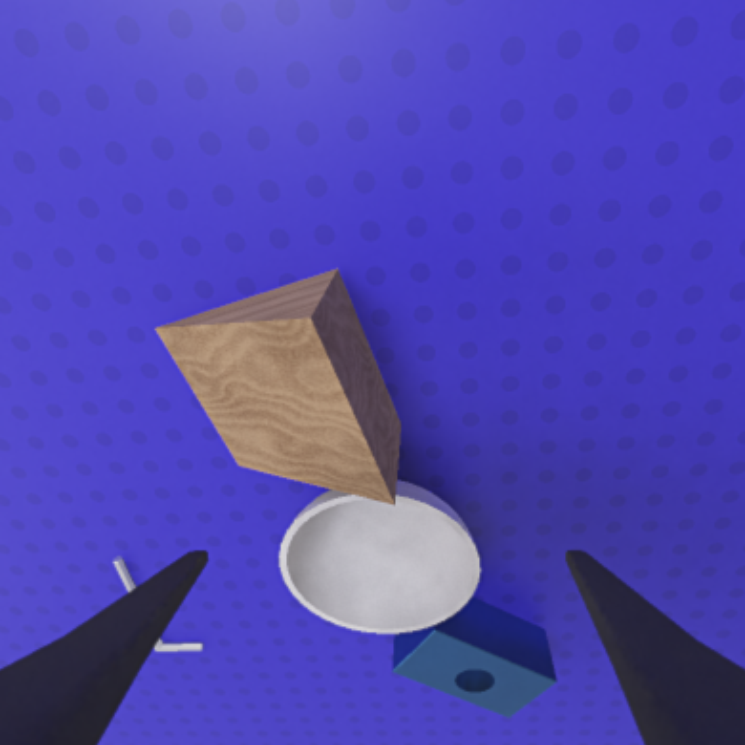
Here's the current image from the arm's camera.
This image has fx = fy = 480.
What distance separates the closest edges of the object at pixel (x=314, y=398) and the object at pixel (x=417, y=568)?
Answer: Approx. 0.7 cm
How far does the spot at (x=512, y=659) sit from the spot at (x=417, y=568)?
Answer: Approx. 6.6 cm
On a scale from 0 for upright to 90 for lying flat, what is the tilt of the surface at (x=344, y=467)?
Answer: Approx. 59 deg
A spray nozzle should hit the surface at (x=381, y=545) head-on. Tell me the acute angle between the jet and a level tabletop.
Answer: Approx. 90 deg
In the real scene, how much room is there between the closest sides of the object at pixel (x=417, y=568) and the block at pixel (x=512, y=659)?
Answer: Approx. 0.5 cm
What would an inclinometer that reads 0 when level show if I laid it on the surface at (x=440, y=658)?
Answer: Approx. 0 deg
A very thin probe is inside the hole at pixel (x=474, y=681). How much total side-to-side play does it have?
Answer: Approx. 2.0 cm
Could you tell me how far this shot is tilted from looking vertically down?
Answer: Approx. 29 deg
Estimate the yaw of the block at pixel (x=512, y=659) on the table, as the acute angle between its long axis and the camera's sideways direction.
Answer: Approx. 29 deg
